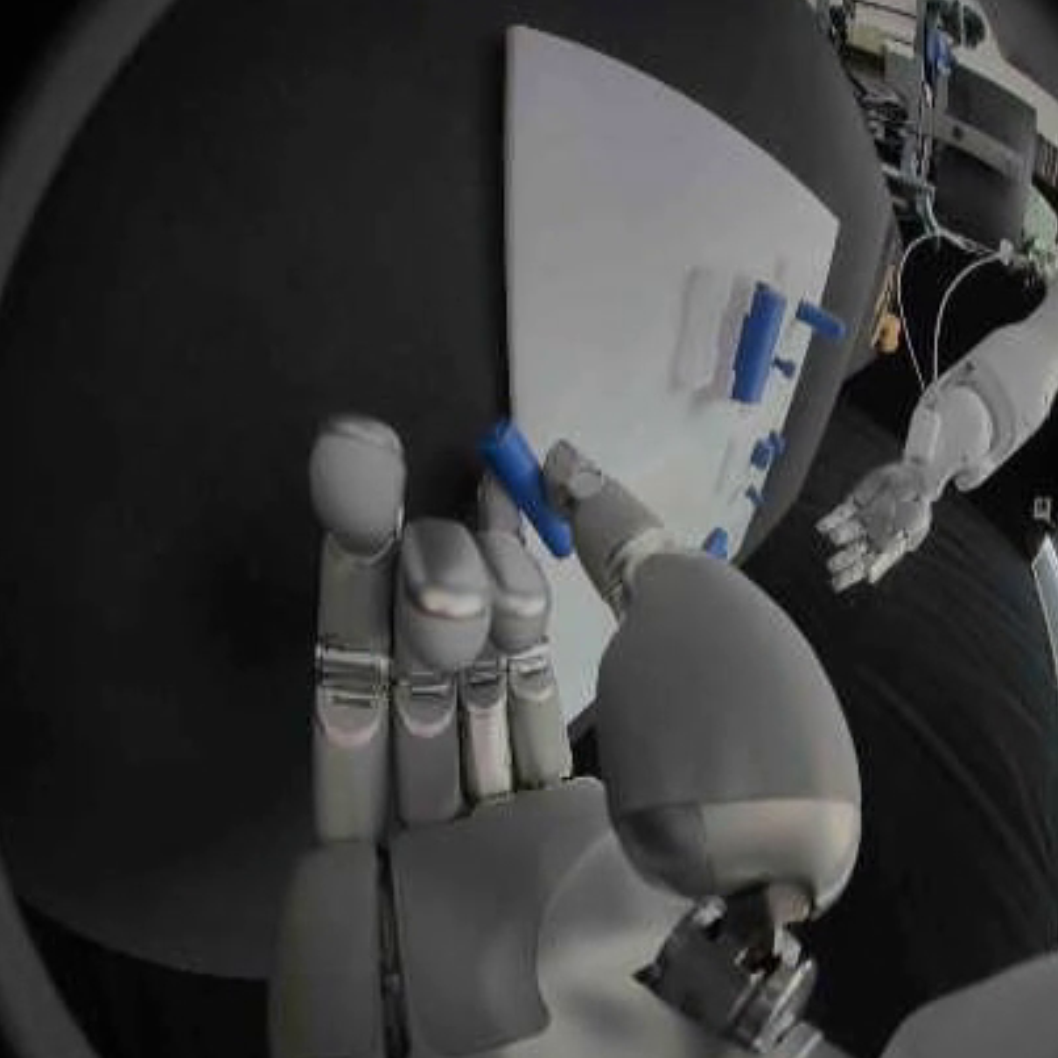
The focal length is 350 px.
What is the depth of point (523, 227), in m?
0.095
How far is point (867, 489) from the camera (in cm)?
34.2
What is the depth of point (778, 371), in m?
0.279
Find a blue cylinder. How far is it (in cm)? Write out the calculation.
Pixel: (762, 329)
Opposite edges: (742, 399), (772, 290)
Span in the image = sqrt((772 - 742)**2 + (399 - 290)**2) = 113 px
Physical span ~ 5.9 cm
Distance from the camera = focal length * physical span / span in the image = 350 * 5.9 / 113 = 18.3 cm
